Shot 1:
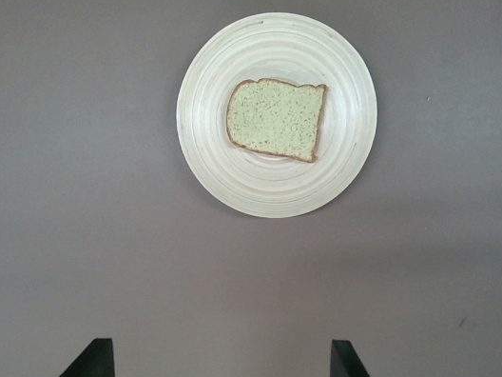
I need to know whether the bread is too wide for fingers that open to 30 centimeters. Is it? nope
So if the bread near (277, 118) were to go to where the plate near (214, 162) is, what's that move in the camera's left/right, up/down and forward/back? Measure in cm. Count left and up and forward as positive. 10.0, -6.4, 2.3
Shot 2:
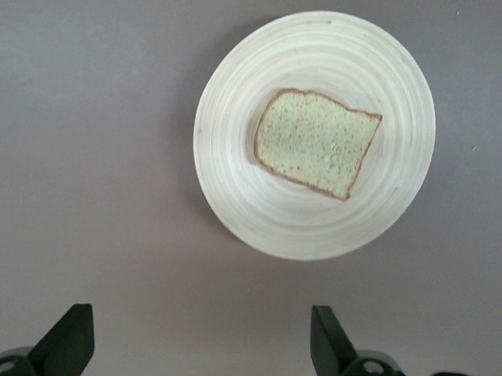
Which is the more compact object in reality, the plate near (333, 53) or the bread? bread
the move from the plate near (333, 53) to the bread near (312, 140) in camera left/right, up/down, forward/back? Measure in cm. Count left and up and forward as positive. 2.2, -10.3, 1.7
